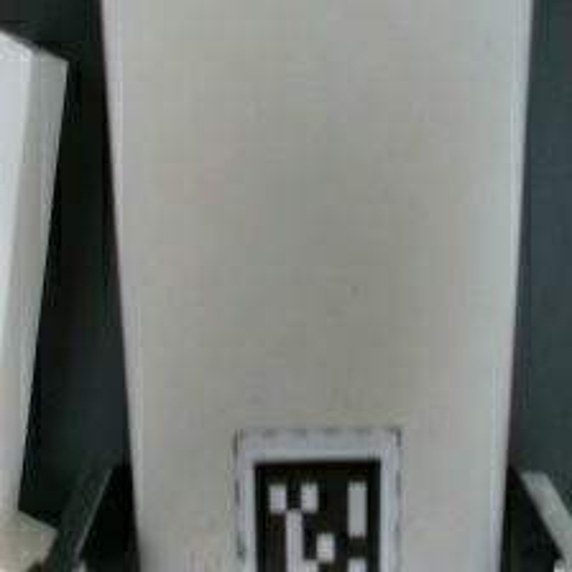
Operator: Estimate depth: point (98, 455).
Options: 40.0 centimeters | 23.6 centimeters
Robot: 23.6 centimeters
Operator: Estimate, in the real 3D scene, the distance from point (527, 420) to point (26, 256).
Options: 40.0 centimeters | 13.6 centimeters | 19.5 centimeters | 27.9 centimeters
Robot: 27.9 centimeters
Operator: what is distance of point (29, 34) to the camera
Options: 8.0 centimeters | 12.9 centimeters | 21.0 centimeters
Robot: 21.0 centimeters
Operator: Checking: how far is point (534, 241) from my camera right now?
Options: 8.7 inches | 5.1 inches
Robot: 8.7 inches
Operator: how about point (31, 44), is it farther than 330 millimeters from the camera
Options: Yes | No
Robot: No
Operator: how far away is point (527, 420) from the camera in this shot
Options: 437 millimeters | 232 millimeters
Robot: 232 millimeters
